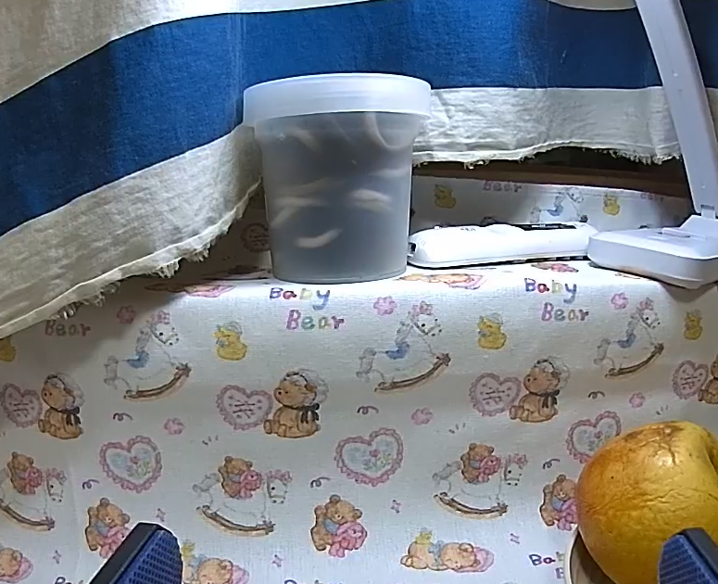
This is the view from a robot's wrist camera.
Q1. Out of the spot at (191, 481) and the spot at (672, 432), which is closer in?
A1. spot at (672, 432)

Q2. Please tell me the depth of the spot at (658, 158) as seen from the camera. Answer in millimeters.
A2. 353

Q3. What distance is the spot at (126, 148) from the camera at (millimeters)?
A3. 235

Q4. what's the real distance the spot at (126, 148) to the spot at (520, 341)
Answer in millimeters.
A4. 217

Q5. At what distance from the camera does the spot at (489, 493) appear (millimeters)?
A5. 301

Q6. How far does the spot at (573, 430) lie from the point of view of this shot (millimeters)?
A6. 303

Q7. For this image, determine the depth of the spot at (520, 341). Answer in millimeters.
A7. 290

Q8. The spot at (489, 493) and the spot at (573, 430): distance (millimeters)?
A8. 61

